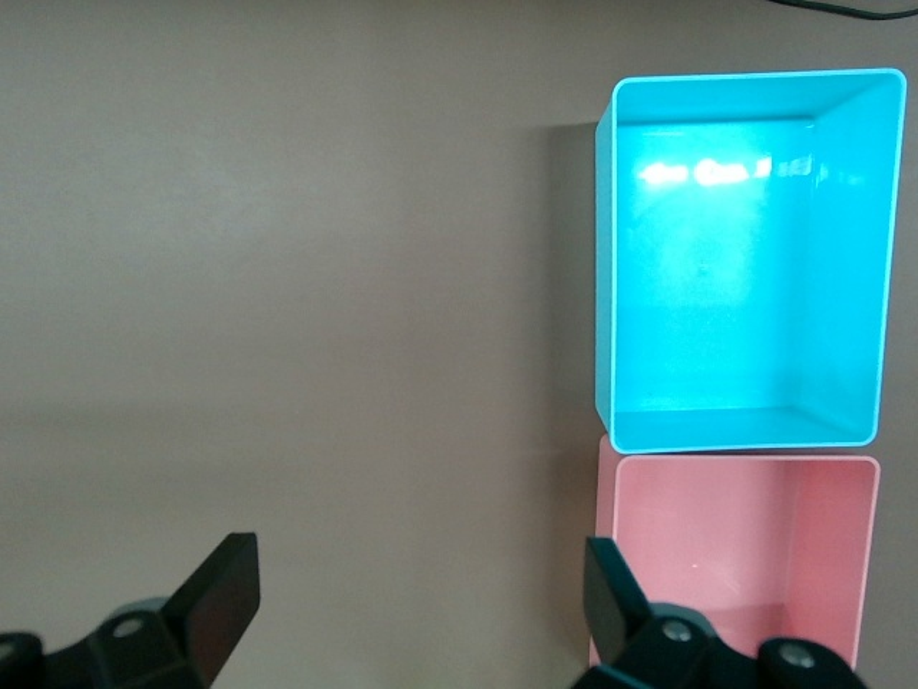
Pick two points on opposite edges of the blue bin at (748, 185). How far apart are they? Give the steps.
Actual size ≈ 31.6 cm
Edge pixels: (750, 75), (750, 447)
Apparent size = 447 - 75 = 372 px
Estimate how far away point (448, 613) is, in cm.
62.7
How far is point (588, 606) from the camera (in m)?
0.141
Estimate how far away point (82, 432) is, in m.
0.599
